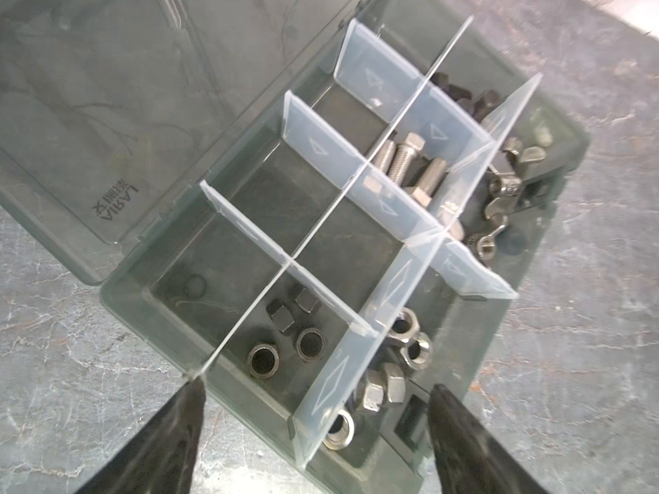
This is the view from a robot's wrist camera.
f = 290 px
To crop this photo so the hinged lid is cut out but the nut @ (406, 328) stays in, which side should be trimmed: right or left? Answer: left
In the picture, if the nut @ (406, 328) slid a little to the right, would the sideways gap between the nut @ (406, 328) and the hinged lid widen? Answer: yes
